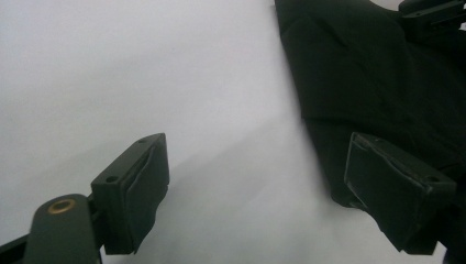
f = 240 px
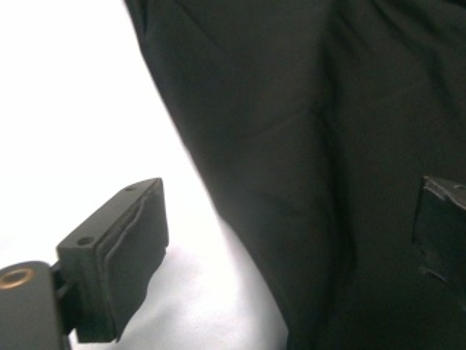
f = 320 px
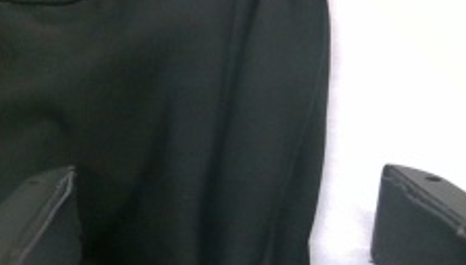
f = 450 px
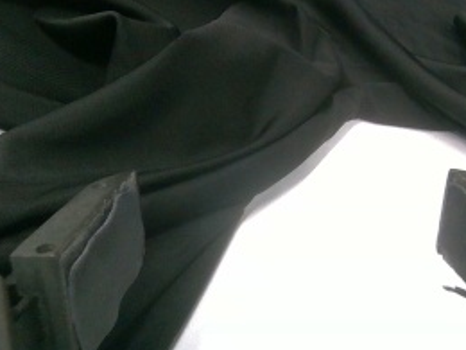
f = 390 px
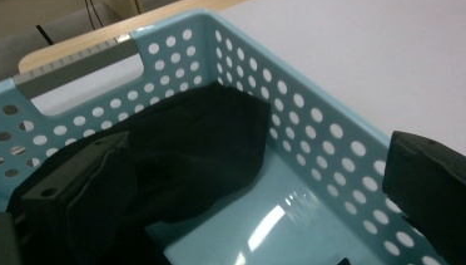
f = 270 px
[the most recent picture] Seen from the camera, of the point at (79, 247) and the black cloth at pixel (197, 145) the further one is the black cloth at pixel (197, 145).
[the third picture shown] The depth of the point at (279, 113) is 131 mm.
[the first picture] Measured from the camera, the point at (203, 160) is 129 mm away.
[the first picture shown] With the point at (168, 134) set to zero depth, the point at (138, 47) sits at 21 mm.
